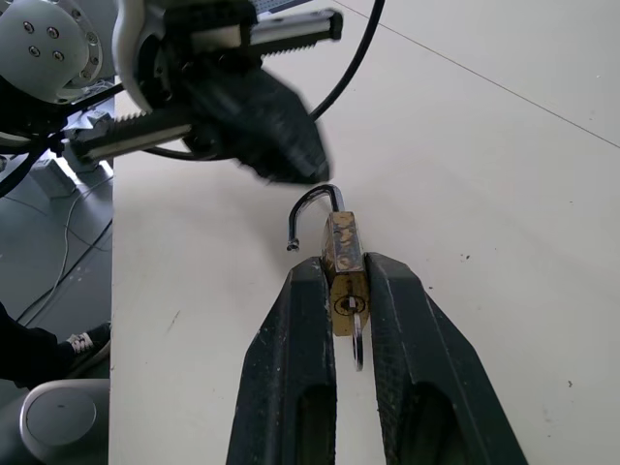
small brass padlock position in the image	<344, 259>
